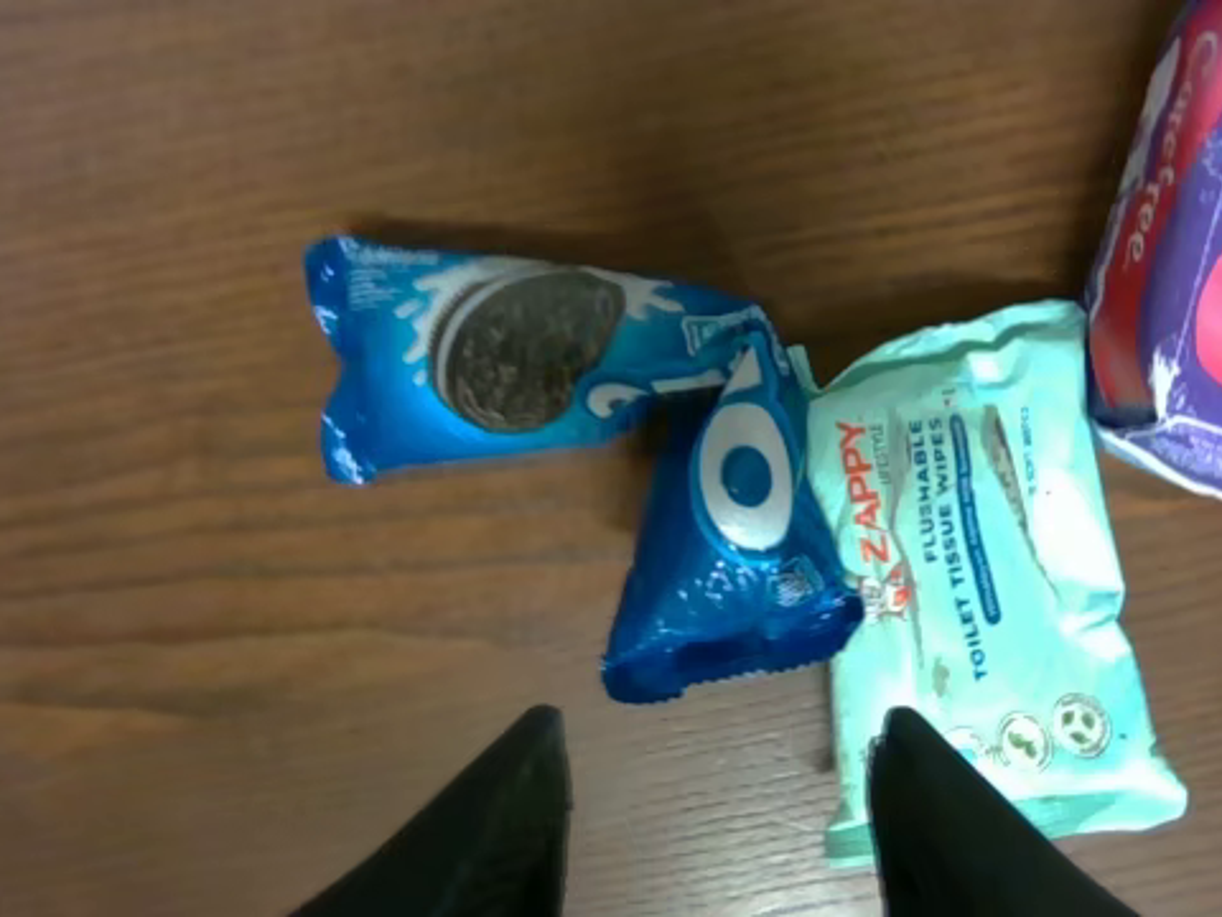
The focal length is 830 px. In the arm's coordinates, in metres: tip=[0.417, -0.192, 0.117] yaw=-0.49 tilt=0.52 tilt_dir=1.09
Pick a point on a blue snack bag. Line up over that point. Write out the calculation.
Blue snack bag: pixel (512, 355)
Spot straight below the gripper: (711, 649)
Gap right in the picture: about -0.046 m
Gap up in the picture: about 0.063 m
Picture right, in the arm's axes = (cos(yaw), sin(yaw)) = (cos(-0.49), sin(-0.49)) = (0.882, -0.471)
Picture up, in the arm's axes = (-sin(yaw), cos(yaw)) = (0.471, 0.882)
Move = gap right * picture right + gap up * picture up = -0.046 * (0.882, -0.471) + 0.063 * (0.471, 0.882) = (-0.011, 0.077) m
Target = tip + move = (0.417, -0.192) + (-0.011, 0.077) = (0.406, -0.115) m
Length of the move = sqrt((-0.011)^2 + 0.077^2) = 0.078 m
Lined up already (within 0.02 m)? 0.078 >= 0.02, so no
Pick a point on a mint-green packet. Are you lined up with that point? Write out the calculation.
Mint-green packet: pixel (953, 467)
Spot straight below the gripper: (711, 649)
Gap right in the picture: about 0.055 m
Gap up in the picture: about 0.039 m
Picture right, in the arm's axes = (cos(yaw), sin(yaw)) = (cos(-0.49), sin(-0.49)) = (0.882, -0.471)
Picture up, in the arm's axes = (-sin(yaw), cos(yaw)) = (0.471, 0.882)
Move = gap right * picture right + gap up * picture up = 0.055 * (0.882, -0.471) + 0.039 * (0.471, 0.882) = (0.067, 0.008) m
Target = tip + move = (0.417, -0.192) + (0.067, 0.008) = (0.484, -0.184) m
Length of the move = sqrt(0.067^2 + 0.008^2) = 0.067 m
Lined up (within 0.02 m)? 0.067 >= 0.02, so no
